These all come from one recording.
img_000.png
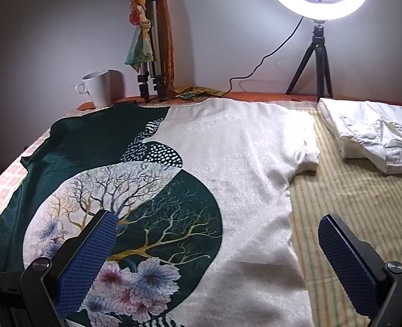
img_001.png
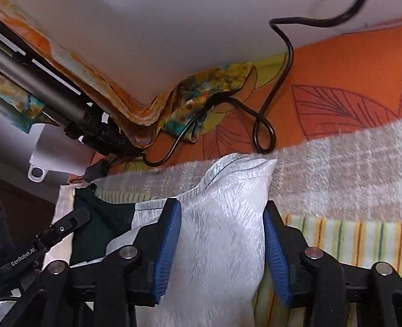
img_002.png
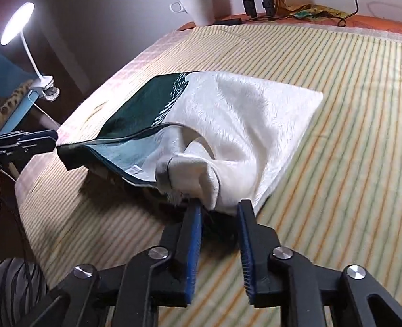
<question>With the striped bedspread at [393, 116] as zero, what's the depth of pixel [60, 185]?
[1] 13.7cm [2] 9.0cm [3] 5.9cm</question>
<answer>1</answer>
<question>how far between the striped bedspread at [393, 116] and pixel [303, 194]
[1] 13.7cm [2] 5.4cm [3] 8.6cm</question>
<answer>1</answer>
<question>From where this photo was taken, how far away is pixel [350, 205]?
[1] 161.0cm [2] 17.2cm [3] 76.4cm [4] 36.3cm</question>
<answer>2</answer>
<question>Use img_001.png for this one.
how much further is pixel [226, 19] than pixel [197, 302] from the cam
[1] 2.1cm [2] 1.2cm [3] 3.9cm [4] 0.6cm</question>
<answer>3</answer>
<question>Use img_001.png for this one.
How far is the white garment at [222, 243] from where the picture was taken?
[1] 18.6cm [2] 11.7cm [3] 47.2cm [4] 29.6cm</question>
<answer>2</answer>
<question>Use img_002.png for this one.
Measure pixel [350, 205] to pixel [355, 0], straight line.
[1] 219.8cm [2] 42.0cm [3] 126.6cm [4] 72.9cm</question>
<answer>2</answer>
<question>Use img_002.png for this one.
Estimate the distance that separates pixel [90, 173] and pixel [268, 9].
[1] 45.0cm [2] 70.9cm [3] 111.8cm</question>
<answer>1</answer>
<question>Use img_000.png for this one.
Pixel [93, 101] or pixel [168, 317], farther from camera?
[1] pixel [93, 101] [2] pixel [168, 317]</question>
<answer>1</answer>
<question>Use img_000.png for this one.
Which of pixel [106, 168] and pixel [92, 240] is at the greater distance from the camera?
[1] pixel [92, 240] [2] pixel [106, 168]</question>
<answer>2</answer>
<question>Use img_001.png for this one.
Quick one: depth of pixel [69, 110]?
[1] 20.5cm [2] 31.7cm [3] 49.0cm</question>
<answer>1</answer>
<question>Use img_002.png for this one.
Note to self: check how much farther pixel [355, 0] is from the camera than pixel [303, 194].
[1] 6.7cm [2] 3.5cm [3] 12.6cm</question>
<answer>3</answer>
